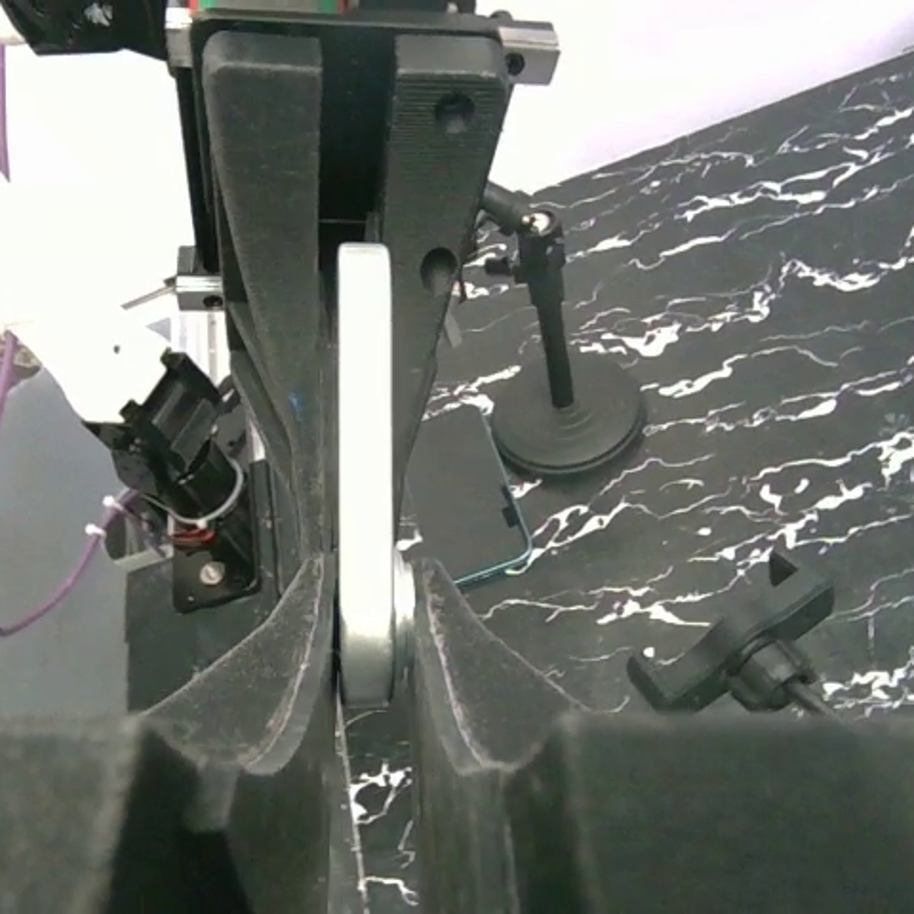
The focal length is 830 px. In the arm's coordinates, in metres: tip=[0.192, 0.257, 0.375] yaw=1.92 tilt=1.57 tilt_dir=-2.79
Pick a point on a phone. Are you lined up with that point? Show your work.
Phone: at (461, 524)
Where the gripper would land if lowered straight down: below the picture
Offset right in the picture ≈ -0.051 m
Offset up in the picture ≈ 0.263 m
Picture right, in the arm's axes = (cos(yaw), sin(yaw)) = (cos(1.92), sin(1.92)) = (-0.342, 0.940)
Picture up, in the arm's axes = (-sin(yaw), cos(yaw)) = (-0.940, -0.342)
Move = offset right × picture right + offset up × picture up = -0.051 × (-0.342, 0.940) + 0.263 × (-0.940, -0.342) = (-0.230, -0.138) m
New position = tip + move = (0.192, 0.257) + (-0.230, -0.138) = (-0.038, 0.119) m
Length of the move = √((-0.230)² + (-0.138)²) = 0.268 m
Lined up (within 0.02 m)? 0.268 ≥ 0.02, so no
